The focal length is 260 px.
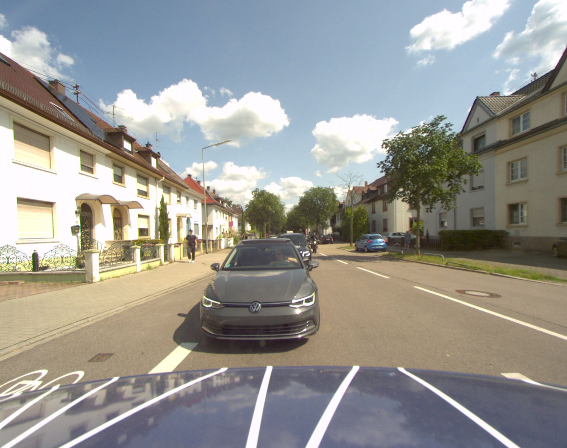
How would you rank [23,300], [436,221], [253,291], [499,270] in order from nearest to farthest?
[253,291] < [23,300] < [499,270] < [436,221]

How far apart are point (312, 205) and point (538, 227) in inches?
1306

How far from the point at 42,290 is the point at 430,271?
556 inches

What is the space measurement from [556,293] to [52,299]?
13168 mm

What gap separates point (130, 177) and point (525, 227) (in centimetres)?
2626

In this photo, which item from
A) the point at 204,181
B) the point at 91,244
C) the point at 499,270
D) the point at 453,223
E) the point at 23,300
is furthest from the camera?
the point at 453,223

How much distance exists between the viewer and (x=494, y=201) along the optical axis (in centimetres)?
2035

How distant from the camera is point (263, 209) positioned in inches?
1102

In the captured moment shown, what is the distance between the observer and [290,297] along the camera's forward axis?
11.3 ft

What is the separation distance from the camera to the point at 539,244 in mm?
16868

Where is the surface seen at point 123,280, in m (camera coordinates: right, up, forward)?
(-5.73, -2.01, 8.69)

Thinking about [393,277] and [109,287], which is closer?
[109,287]

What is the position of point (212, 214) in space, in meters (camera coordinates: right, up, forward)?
(-11.10, 1.38, 38.94)

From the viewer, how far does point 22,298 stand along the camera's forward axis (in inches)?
243

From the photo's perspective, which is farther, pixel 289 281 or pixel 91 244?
pixel 91 244

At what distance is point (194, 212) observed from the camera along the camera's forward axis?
29.4 meters

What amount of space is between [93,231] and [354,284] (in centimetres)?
1339

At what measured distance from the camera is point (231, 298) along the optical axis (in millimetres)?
3440

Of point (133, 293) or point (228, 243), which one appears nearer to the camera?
point (133, 293)

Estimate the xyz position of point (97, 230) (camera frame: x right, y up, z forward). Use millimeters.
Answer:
(-10017, -356, 13158)

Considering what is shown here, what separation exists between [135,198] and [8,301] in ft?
39.6

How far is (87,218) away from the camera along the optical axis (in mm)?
12754

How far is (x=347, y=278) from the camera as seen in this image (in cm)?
950
